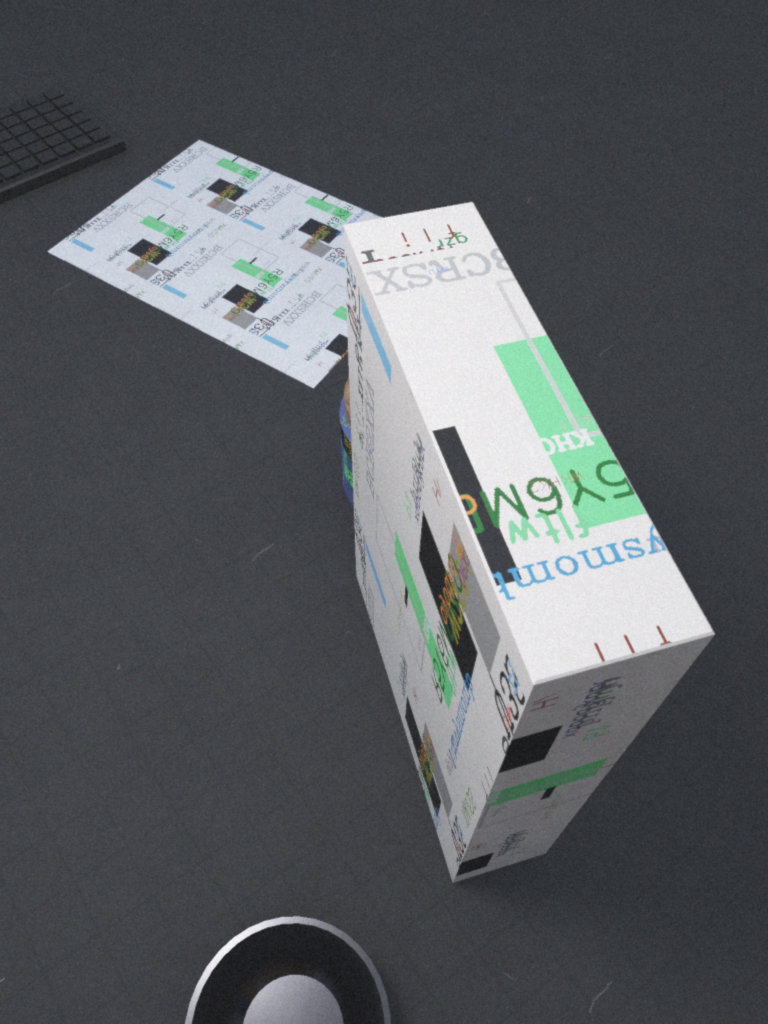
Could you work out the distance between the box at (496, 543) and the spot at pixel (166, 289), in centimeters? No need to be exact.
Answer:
About 57 cm
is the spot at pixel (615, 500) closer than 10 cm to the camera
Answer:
No
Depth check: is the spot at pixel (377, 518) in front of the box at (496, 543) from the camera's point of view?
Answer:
No
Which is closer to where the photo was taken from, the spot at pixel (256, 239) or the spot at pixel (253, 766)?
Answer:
The spot at pixel (253, 766)
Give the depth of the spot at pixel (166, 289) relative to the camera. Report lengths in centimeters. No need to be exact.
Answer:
About 73 cm
